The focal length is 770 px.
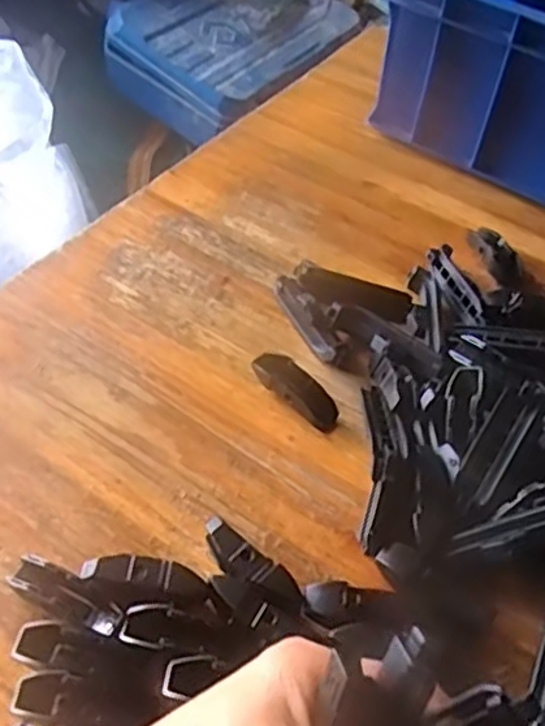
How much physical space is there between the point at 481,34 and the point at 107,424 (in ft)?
1.122

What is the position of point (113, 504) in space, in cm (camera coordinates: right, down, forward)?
(-7.4, 6.6, 36.1)

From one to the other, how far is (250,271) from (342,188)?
0.364 feet

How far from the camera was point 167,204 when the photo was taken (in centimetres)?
51.0

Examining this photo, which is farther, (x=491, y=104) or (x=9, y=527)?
(x=491, y=104)

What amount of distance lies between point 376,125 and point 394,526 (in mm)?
351

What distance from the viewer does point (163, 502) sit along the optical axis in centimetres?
36.3

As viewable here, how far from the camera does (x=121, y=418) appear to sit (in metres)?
0.395

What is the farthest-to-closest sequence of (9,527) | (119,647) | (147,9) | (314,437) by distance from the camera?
(147,9), (314,437), (9,527), (119,647)

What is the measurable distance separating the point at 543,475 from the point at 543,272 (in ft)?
0.630

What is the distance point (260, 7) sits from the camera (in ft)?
4.472

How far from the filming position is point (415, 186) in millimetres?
546

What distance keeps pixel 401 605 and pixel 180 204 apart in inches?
11.81

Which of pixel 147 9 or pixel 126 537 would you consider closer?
pixel 126 537

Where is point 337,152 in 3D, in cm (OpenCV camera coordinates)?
(4.8, -15.7, 56.6)

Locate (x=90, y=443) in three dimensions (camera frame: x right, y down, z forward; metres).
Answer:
(-0.091, 0.040, 0.384)

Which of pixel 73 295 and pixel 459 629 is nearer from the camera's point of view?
pixel 459 629

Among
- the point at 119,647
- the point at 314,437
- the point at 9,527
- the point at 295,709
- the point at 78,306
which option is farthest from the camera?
the point at 78,306

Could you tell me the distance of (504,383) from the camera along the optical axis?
0.381 metres

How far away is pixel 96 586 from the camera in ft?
1.052

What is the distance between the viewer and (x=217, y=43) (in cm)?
126.5

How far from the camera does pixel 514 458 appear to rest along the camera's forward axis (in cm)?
36.1

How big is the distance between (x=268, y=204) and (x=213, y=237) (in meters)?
0.052
